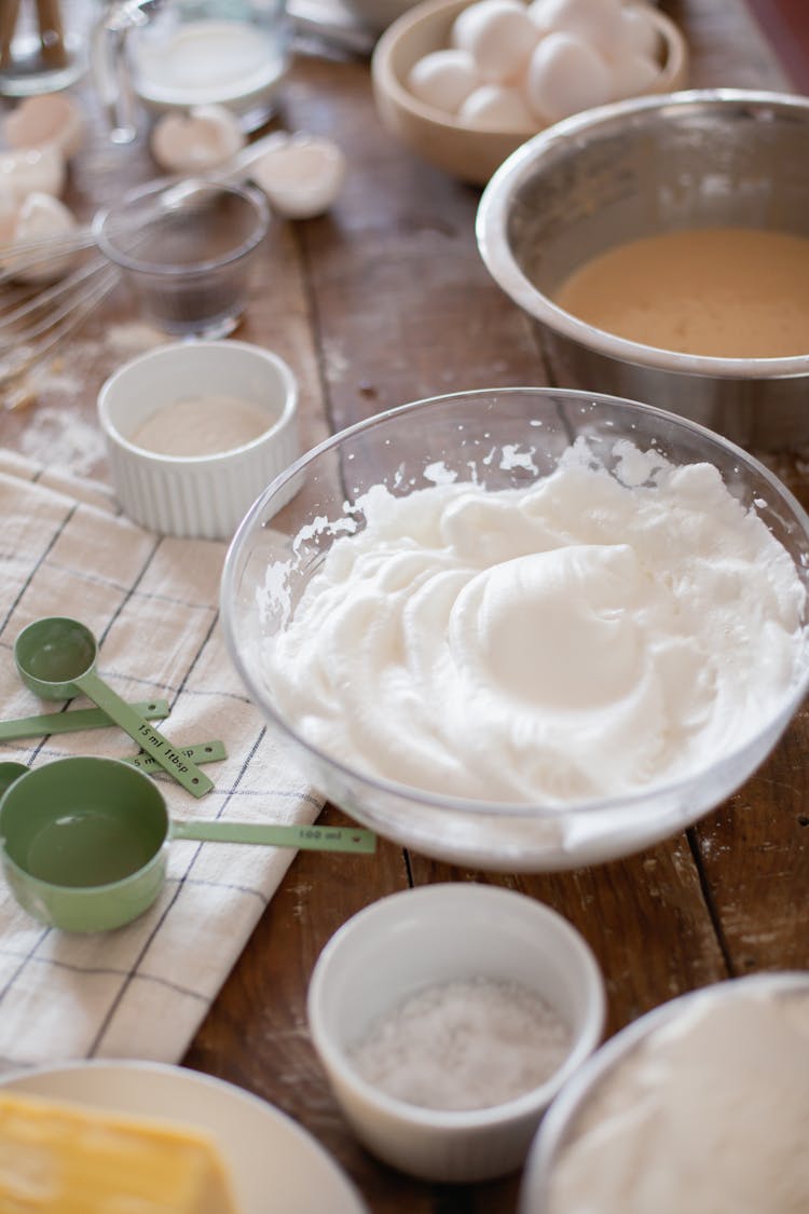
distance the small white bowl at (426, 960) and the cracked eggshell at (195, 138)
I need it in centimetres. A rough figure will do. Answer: 51 centimetres
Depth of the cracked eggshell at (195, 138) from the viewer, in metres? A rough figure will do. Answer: 1.02 metres
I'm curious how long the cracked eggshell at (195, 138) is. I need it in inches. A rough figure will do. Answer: 2 inches
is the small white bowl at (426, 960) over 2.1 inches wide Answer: yes
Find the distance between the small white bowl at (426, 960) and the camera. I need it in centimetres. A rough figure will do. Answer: 66 centimetres
